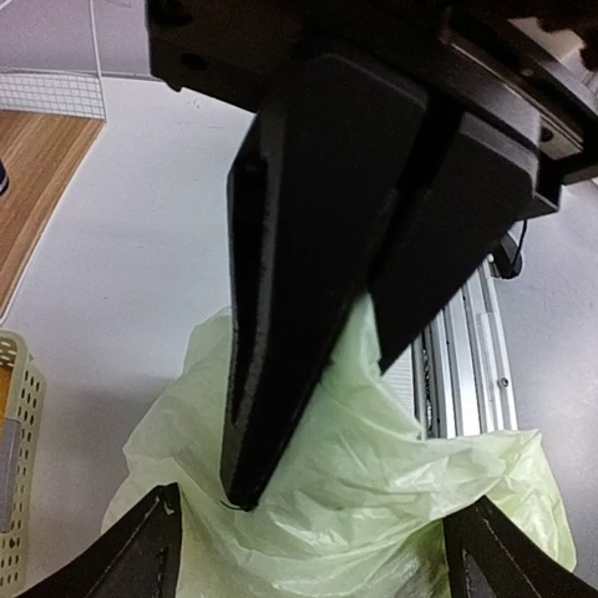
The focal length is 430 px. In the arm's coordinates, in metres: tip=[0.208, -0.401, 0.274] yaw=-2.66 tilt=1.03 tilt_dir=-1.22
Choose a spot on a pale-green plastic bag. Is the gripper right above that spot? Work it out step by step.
Pale-green plastic bag: at (344, 523)
Where the gripper would land: (313, 511)
Error right in the picture ≈ 0.000 m
Error up in the picture ≈ -0.004 m
Picture right, in the arm's axes = (cos(yaw), sin(yaw)) = (cos(-2.66), sin(-2.66)) = (-0.886, -0.463)
Picture up, in the arm's axes = (-sin(yaw), cos(yaw)) = (0.463, -0.886)
Move = error right * picture right + error up * picture up = 0.000 * (-0.886, -0.463) + (-0.004) * (0.463, -0.886) = (-0.002, 0.004) m
Target = tip + move = (0.208, -0.401) + (-0.002, 0.004) = (0.206, -0.397) m
Distance to move = sqrt((-0.002)^2 + 0.004^2) = 0.004 m
Lined up (within 0.02 m)? 0.004 < 0.02, so yes
